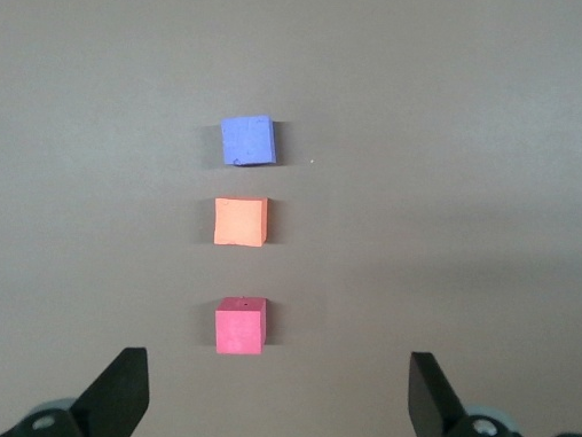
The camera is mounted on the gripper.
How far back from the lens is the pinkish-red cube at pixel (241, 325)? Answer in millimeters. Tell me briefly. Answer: From the lens, the pinkish-red cube at pixel (241, 325) is about 588 millimeters away.
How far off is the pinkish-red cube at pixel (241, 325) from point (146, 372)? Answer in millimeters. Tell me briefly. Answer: Taking depth into account, point (146, 372) and the pinkish-red cube at pixel (241, 325) are 440 millimeters apart.
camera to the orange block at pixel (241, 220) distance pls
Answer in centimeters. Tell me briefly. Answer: The orange block at pixel (241, 220) appears at a camera distance of 56.7 centimeters.
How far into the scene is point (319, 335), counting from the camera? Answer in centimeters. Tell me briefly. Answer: Point (319, 335) lies at roughly 64.4 centimeters from the camera.
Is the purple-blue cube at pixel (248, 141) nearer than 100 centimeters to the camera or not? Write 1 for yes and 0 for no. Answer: 1
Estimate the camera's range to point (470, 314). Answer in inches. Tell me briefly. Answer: The depth of point (470, 314) is 24.8 inches.
